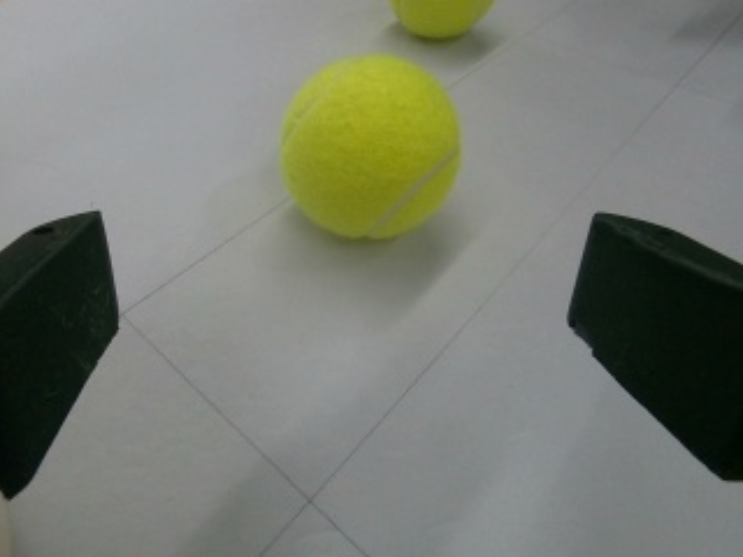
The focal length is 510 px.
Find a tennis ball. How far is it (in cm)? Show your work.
Position in the image: (370, 152)
Endpoints: (370, 56), (370, 237)
Apparent size = 237 - 56 = 181 px
Real size ≈ 6.1 cm
Distance from the camera = focal length × real size / apparent size = 510 × 6.1 / 181 = 17.2 cm
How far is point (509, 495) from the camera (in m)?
0.137
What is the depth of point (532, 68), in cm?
29.5
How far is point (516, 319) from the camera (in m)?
0.176
